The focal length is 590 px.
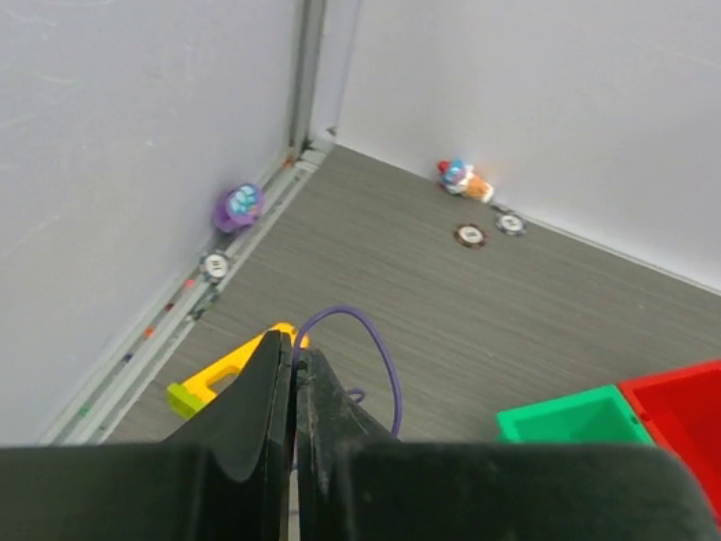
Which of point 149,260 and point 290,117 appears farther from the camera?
point 290,117

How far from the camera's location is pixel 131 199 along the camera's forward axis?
1.698 feet

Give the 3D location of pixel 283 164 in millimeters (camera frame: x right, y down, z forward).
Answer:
(-107, -146, 813)

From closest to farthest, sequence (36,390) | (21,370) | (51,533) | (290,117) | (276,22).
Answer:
(51,533), (21,370), (36,390), (276,22), (290,117)

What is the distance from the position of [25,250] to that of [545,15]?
547 mm

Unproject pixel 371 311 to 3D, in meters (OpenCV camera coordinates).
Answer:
(0.010, 0.043, 0.635)

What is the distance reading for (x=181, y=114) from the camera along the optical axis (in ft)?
1.777

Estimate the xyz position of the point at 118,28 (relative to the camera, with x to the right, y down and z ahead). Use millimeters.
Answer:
(-174, -174, 415)

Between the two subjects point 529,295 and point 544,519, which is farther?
point 529,295

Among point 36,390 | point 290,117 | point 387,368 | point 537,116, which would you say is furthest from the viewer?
point 290,117

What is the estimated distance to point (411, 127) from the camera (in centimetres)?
77.6

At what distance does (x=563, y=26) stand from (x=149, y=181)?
0.449 metres

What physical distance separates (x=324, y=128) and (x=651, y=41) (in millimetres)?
398

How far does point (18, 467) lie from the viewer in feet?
0.104

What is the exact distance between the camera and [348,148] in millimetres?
820

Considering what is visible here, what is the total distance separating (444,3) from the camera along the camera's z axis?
66.2cm

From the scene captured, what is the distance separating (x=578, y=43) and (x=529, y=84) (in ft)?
0.214

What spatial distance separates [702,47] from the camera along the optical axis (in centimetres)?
60.7

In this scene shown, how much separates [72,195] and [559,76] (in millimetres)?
517

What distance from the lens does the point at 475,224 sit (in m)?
0.756

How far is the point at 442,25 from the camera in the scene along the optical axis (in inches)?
26.73

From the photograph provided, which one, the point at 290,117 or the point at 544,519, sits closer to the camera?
the point at 544,519

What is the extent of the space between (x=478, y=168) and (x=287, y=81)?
0.875 ft
